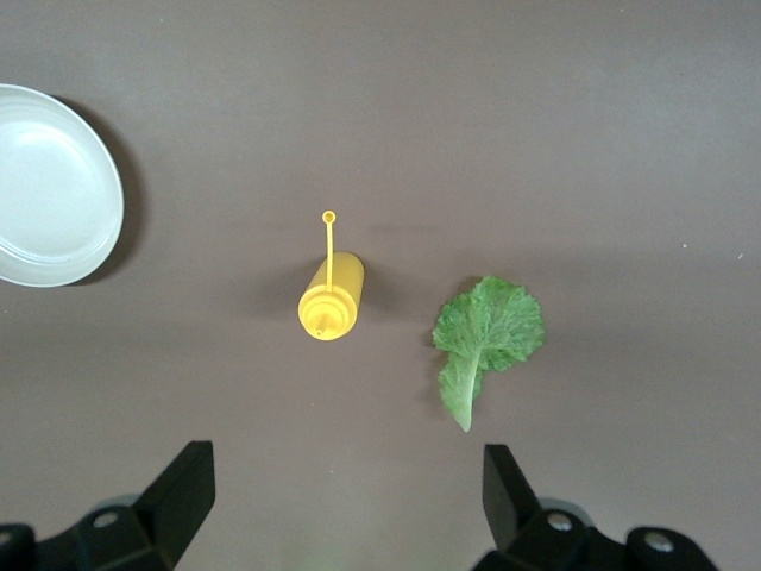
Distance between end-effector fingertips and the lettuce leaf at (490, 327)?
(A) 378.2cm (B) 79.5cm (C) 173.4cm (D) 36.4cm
(D)
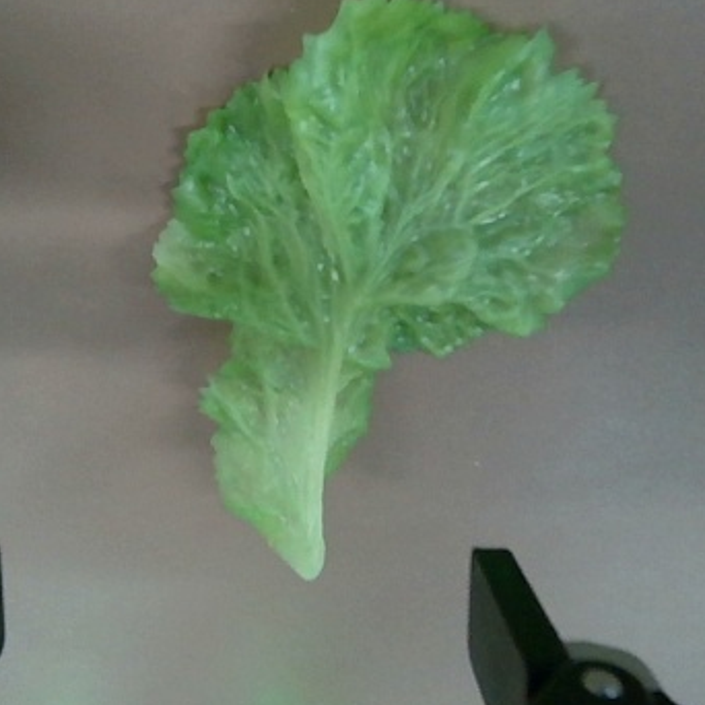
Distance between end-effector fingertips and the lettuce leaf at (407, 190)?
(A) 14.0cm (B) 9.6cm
(B)
